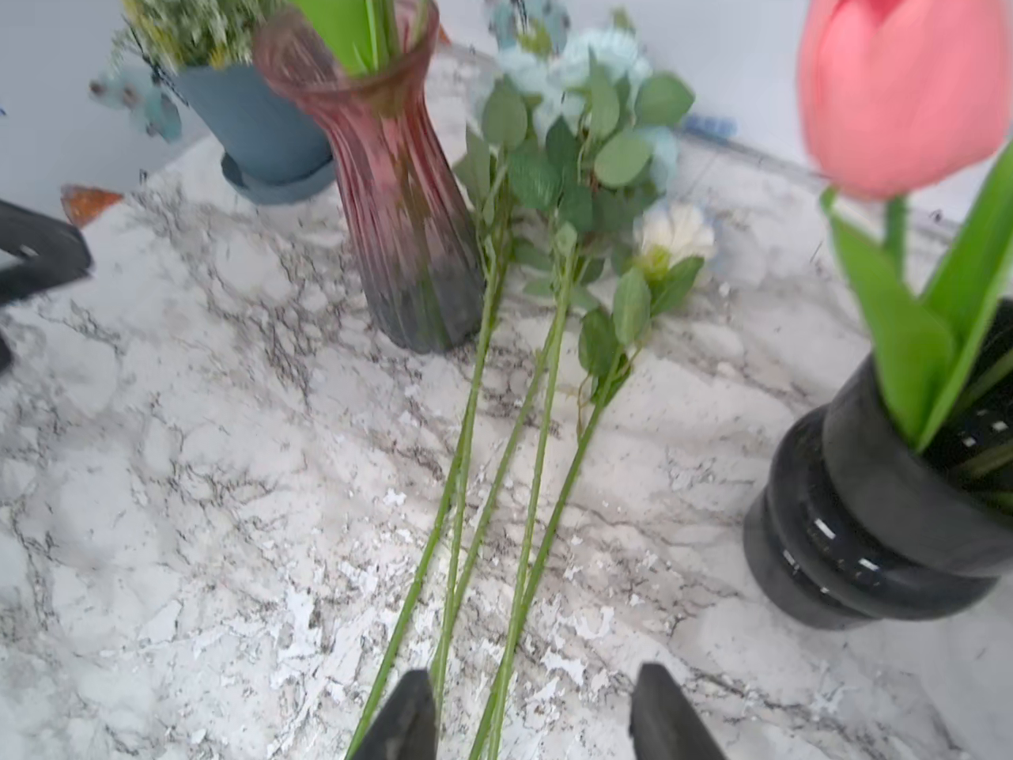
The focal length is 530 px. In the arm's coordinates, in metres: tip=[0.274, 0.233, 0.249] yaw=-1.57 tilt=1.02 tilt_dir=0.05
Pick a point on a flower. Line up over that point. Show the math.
Flower: pixel (908, 39)
Spot straight below the gripper: (555, 736)
Error right in the picture ≈ 0.066 m
Error up in the picture ≈ 0.084 m
Picture right, in the arm's axes = (cos(yaw), sin(yaw)) = (cos(-1.57), sin(-1.57)) = (0.001, -1.000)
Picture up, in the arm's axes = (-sin(yaw), cos(yaw)) = (1.000, 0.001)
Move = error right × picture right + error up × picture up = 0.066 × (0.001, -1.000) + 0.084 × (1.000, 0.001) = (0.084, -0.066) m
Target = tip + move = (0.274, 0.233) + (0.084, -0.066) = (0.358, 0.167) m
Distance to move = √(0.084² + (-0.066)²) = 0.107 m
Lined up to begin with (within 0.02 m)? 0.107 ≥ 0.02, so no
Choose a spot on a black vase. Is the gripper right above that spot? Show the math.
Black vase: pixel (903, 550)
Spot straight below the gripper: (555, 736)
Error right in the picture ≈ 0.141 m
Error up in the picture ≈ 0.057 m
Picture right, in the arm's axes = (cos(yaw), sin(yaw)) = (cos(-1.57), sin(-1.57)) = (0.001, -1.000)
Picture up, in the arm's axes = (-sin(yaw), cos(yaw)) = (1.000, 0.001)
Move = error right × picture right + error up × picture up = 0.141 × (0.001, -1.000) + 0.057 × (1.000, 0.001) = (0.057, -0.141) m
Target = tip + move = (0.274, 0.233) + (0.057, -0.141) = (0.331, 0.092) m
Distance to move = √(0.057² + (-0.141)²) = 0.152 m
Lined up (within 0.02 m)? 0.152 ≥ 0.02, so no
